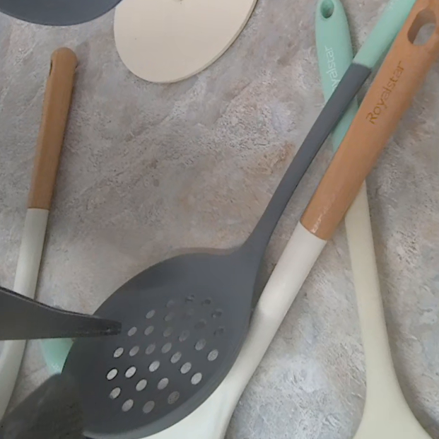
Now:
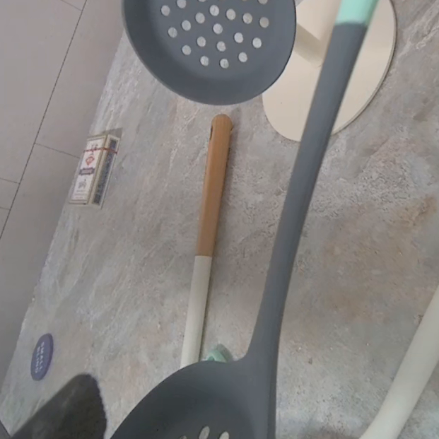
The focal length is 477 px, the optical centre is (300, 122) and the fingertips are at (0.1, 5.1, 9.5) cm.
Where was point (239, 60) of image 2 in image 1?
out of view
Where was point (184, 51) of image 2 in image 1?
out of view
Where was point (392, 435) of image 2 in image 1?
[240, 386]
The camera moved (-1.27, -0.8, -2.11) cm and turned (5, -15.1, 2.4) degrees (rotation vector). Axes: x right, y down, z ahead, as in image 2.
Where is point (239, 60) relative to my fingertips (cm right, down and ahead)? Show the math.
In image 1: out of view, so can't triangulate
Depth ≈ 29.3 cm
Right of the camera ≈ -3.7 cm
Down from the camera ≈ -3.6 cm
From the fingertips = (right, down, depth) - fingertips = (-3.7, -3.6, 29.3) - (0.1, 5.1, 9.5) = (-3.8, -8.7, 19.8) cm
Would the fingertips close on that exact spot? no
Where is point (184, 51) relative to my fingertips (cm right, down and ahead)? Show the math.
In image 1: out of view, so can't triangulate
Depth ≈ 29.3 cm
Right of the camera ≈ -7.1 cm
Down from the camera ≈ -4.1 cm
From the fingertips = (right, down, depth) - fingertips = (-7.1, -4.1, 29.3) - (0.1, 5.1, 9.5) = (-7.2, -9.2, 19.8) cm
Would the fingertips close on that exact spot? no
